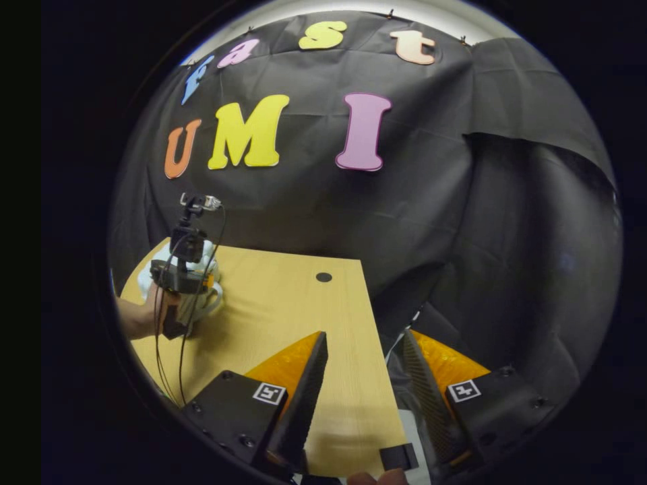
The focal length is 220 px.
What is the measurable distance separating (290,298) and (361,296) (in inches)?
8.79

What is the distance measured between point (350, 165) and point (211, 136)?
0.58m

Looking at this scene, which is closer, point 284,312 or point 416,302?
point 284,312

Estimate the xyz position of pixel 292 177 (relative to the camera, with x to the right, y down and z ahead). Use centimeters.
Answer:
(-11.5, -26.1, 74.9)

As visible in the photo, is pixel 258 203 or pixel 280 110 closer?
pixel 280 110

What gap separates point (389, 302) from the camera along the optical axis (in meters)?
0.98

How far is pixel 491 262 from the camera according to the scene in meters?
0.64

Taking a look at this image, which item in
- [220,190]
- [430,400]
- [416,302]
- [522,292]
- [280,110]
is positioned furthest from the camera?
[416,302]

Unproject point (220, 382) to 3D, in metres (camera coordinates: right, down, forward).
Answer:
(-0.050, 0.067, 0.071)

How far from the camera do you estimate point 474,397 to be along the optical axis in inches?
1.87

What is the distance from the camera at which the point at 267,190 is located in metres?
0.78

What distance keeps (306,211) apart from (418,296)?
681 mm

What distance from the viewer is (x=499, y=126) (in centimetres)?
52.8

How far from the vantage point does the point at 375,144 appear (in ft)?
2.21

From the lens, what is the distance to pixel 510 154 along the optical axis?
540 millimetres

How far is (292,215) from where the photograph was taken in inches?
32.19

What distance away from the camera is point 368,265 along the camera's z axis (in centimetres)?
89.1

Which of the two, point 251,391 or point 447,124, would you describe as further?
point 447,124

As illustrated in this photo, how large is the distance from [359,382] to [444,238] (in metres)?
0.74

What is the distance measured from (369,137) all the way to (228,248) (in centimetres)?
73.1

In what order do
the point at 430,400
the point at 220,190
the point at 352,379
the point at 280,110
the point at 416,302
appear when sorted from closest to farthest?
the point at 430,400, the point at 352,379, the point at 280,110, the point at 220,190, the point at 416,302

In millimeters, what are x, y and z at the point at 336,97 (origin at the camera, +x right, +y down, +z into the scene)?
(16, -571, 610)

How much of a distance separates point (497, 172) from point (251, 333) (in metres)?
1.01
